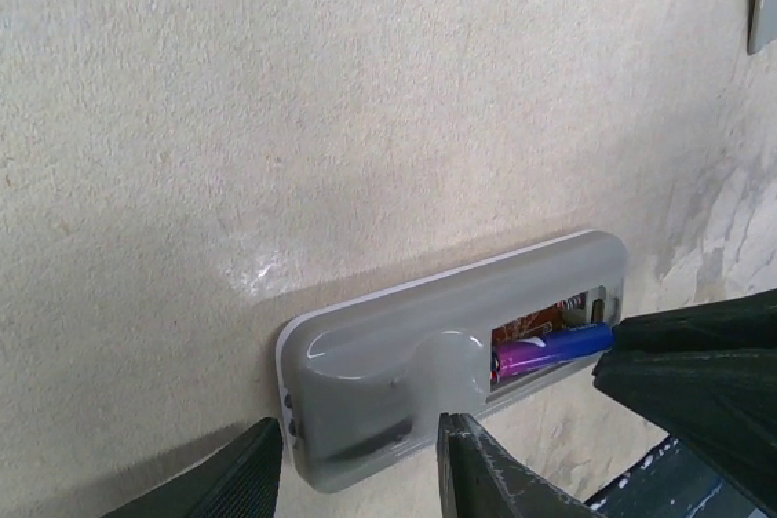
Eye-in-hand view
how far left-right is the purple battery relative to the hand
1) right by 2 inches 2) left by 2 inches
1) right by 2 inches

